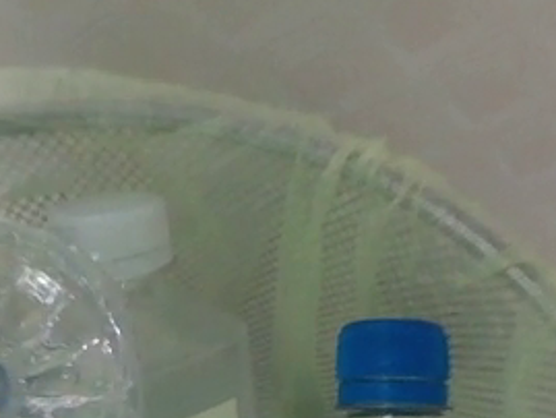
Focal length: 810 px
- Could you work out the distance between the bin at (552,305) and the bottles at (389,398)? Measure in m. No need to be exact. Format: JSON
- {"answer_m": 0.05}
- What's the camera's distance to pixel (218,309)? Measure in m. No need to be exact. Format: JSON
- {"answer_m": 0.26}
- I need to know: is the bottles at (389,398) over 0.1 metres from the camera? Format: JSON
- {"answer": true}
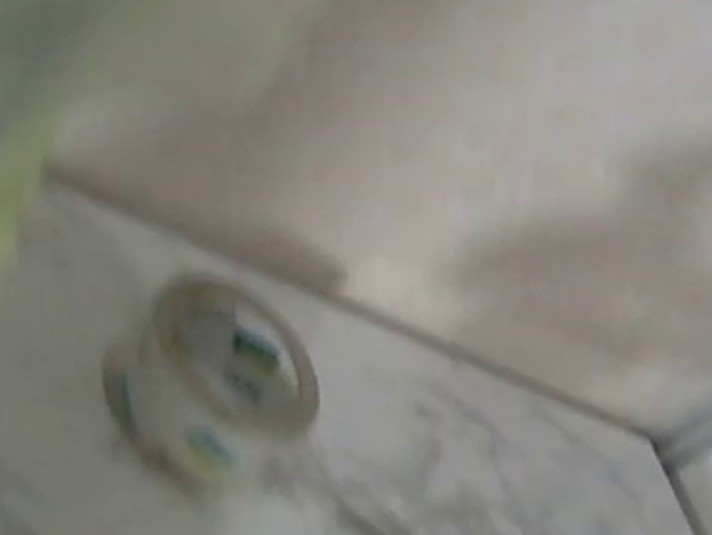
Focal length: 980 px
- Could you work out the distance between pixel (176,51) and pixel (201,126)? Measure in m. No need to be exact. Format: JSON
- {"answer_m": 0.36}
- What's the camera's distance to pixel (703,463)? Measure in m. No need to be exact. Format: JSON
- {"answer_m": 0.90}
- I need to know: is pixel (630,168) over 0.4 metres from the camera? Format: JSON
- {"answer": true}
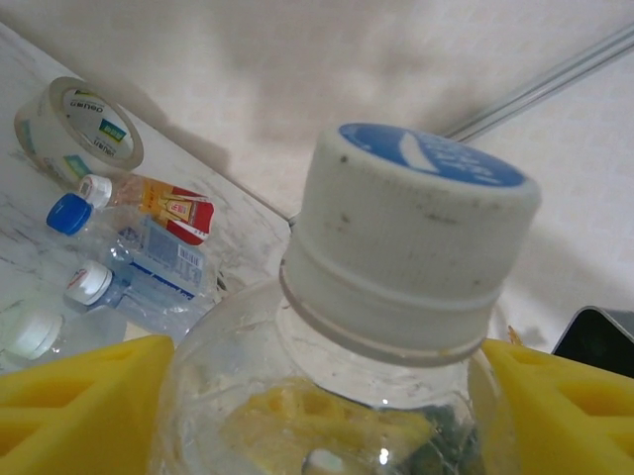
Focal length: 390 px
- Could you work out the distance between pixel (495,22) and the white cap at (411,237)? Measure in m. No need to be exact. Format: JSON
- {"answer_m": 0.67}
- What's the camera's distance to pixel (59,113)? Measure in m. No need to be exact. Format: JSON
- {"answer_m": 0.33}
- I need to know: is the white cap at (411,237) over 0.05 metres from the camera? Format: JSON
- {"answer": true}
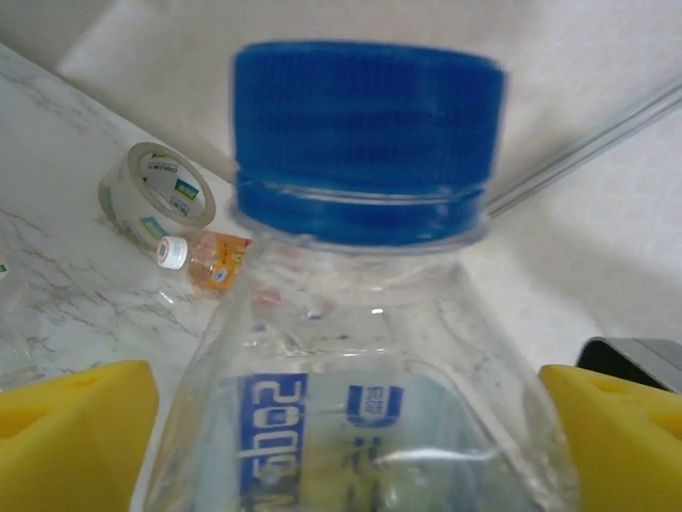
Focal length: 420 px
- Could you work out the distance between pixel (45,210) and pixel (47,264)? Measure in m. No need to be exact. Format: JSON
- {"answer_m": 0.05}
- What's the camera's distance to pixel (47,264)? Measure in m. No need to be exact. Format: JSON
- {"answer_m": 0.32}
- I need to know: is pixel (100,404) over 0.04 metres from the camera? Format: JSON
- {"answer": true}
